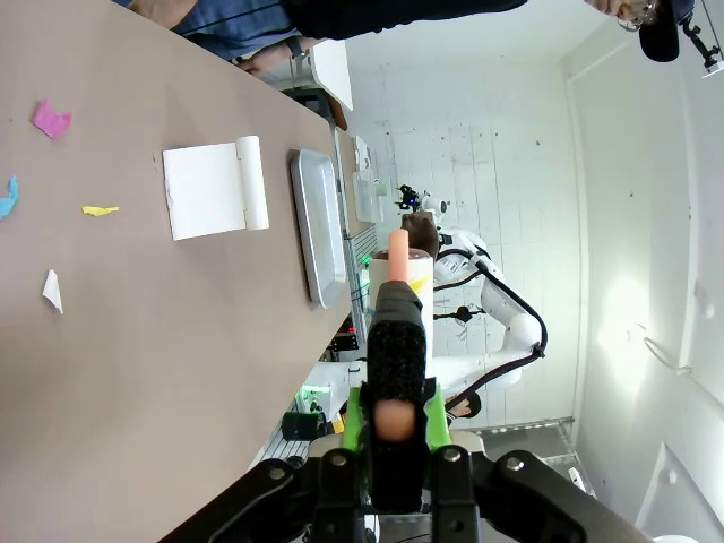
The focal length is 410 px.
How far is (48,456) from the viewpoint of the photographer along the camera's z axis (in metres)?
0.221

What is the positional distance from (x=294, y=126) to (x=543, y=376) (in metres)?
3.839

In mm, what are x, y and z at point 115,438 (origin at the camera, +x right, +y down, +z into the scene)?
(-220, 143, 300)

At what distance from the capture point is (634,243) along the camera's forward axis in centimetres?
255.8

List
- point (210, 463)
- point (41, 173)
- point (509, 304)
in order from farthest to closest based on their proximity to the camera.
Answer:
point (509, 304)
point (210, 463)
point (41, 173)

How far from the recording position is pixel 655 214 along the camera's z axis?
2212mm

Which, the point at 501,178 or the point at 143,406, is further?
the point at 501,178

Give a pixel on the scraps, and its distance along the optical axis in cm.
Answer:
(51,119), 24.6 cm

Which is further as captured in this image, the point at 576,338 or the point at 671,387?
the point at 576,338

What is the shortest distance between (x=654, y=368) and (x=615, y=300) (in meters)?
0.779

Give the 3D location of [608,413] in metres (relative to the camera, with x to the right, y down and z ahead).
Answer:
(2.112, 1.172, 2.977)

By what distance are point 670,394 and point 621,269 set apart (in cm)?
111.3

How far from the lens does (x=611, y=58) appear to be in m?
2.405

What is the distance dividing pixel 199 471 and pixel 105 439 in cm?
15.8

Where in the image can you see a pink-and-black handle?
(395,339)

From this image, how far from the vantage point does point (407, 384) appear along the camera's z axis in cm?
11.3

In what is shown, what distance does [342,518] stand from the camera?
0.254 feet

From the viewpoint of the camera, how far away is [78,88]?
0.275 metres

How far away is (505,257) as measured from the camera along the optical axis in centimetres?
371.4
